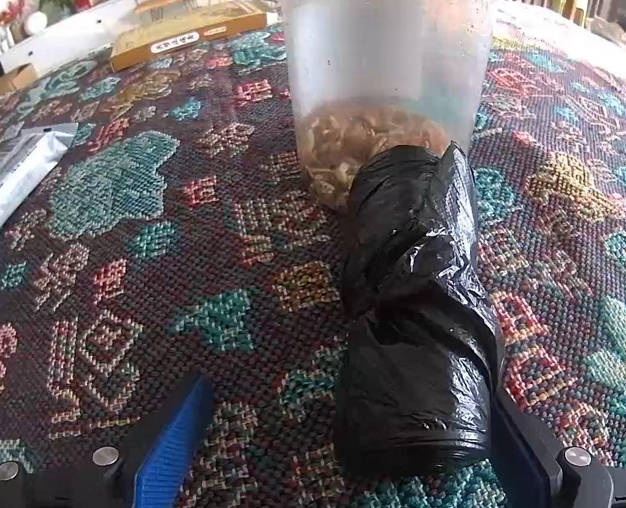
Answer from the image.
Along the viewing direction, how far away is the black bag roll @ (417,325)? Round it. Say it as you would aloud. Nine centimetres
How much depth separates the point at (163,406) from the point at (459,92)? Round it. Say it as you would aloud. Three centimetres
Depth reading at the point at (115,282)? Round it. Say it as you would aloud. Sixteen centimetres
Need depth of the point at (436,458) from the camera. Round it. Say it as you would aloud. Seven centimetres
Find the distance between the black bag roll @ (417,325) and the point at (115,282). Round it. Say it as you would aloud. Thirteen centimetres
